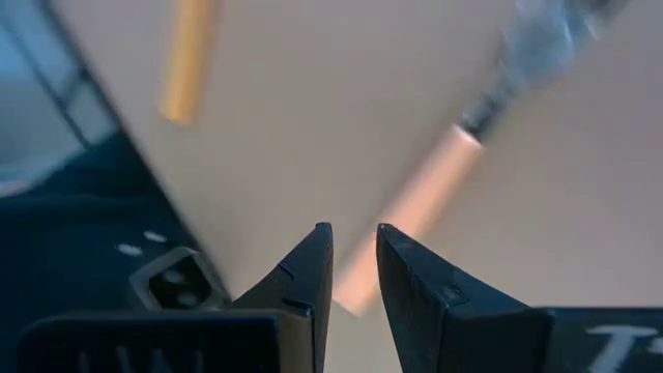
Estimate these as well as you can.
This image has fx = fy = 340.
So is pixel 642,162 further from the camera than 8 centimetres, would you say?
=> Yes.
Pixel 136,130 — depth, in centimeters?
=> Approximately 28.9 centimetres.
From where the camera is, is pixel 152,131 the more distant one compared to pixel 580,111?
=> Yes.
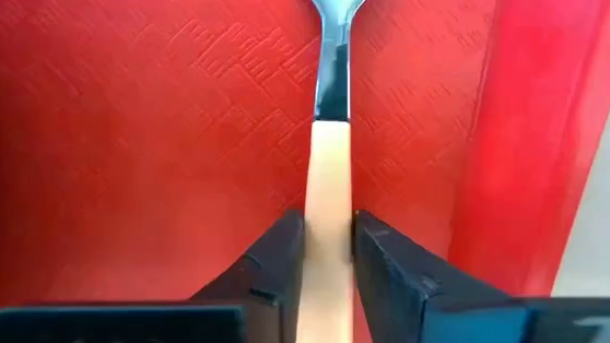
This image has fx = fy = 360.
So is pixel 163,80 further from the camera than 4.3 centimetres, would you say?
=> Yes.
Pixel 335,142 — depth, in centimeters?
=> Approximately 9.6 centimetres.
